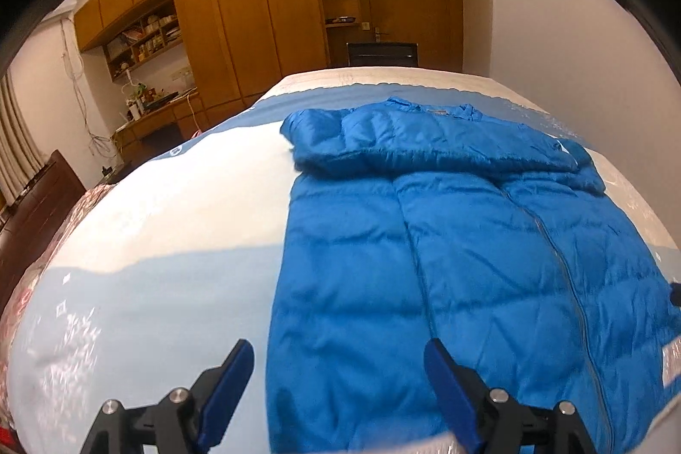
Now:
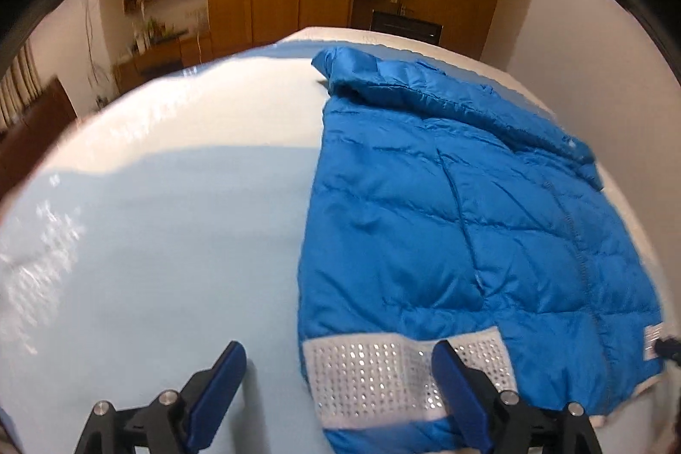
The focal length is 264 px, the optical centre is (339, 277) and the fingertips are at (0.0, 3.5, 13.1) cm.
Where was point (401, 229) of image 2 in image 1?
[354, 346]
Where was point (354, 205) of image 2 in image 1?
[308, 327]
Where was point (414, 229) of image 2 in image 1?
[367, 343]
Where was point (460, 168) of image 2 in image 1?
[429, 241]
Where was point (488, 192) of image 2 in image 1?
[460, 265]
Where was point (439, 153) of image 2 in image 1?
[407, 226]
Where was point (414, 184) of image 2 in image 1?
[373, 283]
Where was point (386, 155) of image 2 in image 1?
[345, 250]
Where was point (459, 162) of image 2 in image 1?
[427, 233]
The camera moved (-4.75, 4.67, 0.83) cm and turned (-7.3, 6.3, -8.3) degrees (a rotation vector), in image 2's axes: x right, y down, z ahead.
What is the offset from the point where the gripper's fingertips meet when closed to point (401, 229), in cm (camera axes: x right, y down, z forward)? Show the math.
Same point in image 1: (354, 346)
Lens distortion: small
Without the rotation = (354, 346) rotated by (7.3, -6.3, 8.3) degrees = (318, 311)
Parallax in x = 318 - 401 = -83 px
Pixels from centre = 318 - 339 = -21 px
Depth = (focal length · move right - pixels from centre · move ahead) / parallax = (264 · (-4.75) - (-21) · 0.83) / (-83) = (-1254 - (-17.43)) / (-83) = -1236.57 / (-83) = 14.9 cm
Right of the camera = (x - centre x) · depth / focal length = (401 - 339) · 14.9 / 264 = 3.5 cm
Down from the camera = (y - centre y) · depth / focal length = (229 - 277) · 14.9 / 264 = -2.7 cm
Offset = (right, down, depth) - fingertips = (3.5, -2.7, 14.9) - (0.0, 3.5, 13.1) = (3.5, -6.2, 1.8) cm
Is that point where the fingertips would close? no
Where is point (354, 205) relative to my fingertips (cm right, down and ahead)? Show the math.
Same point in image 1: (308, 327)
Lens distortion: small
Without the rotation = (308, 327) rotated by (7.3, -6.3, 8.3) degrees = (274, 286)
Parallax in y = 286 - 205 = 81 px
Pixels from centre = 286 - 277 = 9 px
Depth = (focal length · move down - pixels from centre · move ahead) / parallax = (264 · 4.67 - 9 · 0.83) / 81 = (1232.88 - 7.47) / 81 = 1225.41 / 81 = 15.1 cm
Right of the camera = (x - centre x) · depth / focal length = (354 - 339) · 15.1 / 264 = 0.9 cm
Down from the camera = (y - centre y) · depth / focal length = (205 - 277) · 15.1 / 264 = -4.1 cm
Offset = (right, down, depth) - fingertips = (0.9, -4.1, 15.1) - (0.0, 3.5, 13.1) = (0.9, -7.6, 2.0) cm
Is that point where the fingertips would close? no
